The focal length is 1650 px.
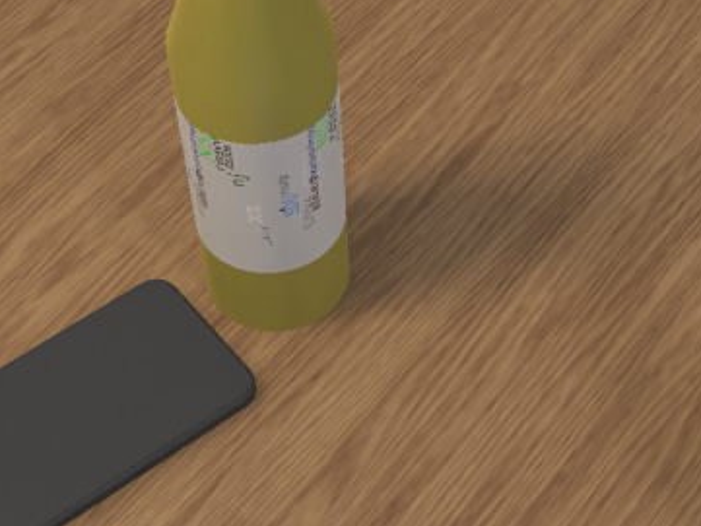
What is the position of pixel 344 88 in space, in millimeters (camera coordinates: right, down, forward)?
(-3, -80, 758)

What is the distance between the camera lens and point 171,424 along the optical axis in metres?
0.641

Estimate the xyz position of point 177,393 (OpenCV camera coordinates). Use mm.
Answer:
(-68, 51, 649)

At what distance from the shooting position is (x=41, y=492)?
0.624 metres

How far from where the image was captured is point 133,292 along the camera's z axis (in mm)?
680

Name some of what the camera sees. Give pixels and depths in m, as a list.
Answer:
- phone (43, 439): 0.638 m
- bottle (255, 80): 0.563 m

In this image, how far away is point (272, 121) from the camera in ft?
1.892

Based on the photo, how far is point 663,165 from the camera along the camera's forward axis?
724 millimetres

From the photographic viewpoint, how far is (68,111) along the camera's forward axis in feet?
2.473

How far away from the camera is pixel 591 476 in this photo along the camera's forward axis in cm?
63.0

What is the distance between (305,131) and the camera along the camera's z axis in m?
0.588
